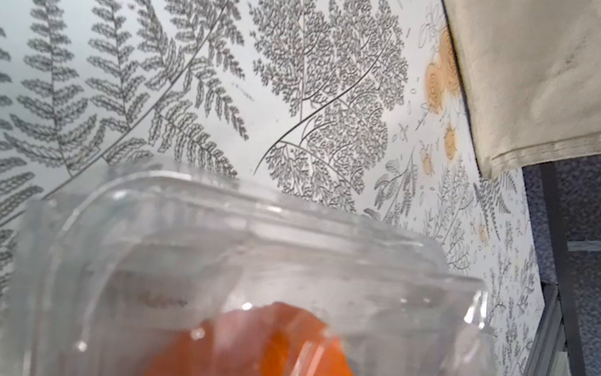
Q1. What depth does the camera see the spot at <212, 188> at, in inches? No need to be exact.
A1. 6

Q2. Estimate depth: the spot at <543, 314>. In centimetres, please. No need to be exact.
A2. 55

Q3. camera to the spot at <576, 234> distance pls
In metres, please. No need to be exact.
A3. 0.58

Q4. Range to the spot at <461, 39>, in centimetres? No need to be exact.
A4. 37

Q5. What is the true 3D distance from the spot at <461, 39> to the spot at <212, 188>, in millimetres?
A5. 273

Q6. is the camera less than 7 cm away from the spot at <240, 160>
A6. nope

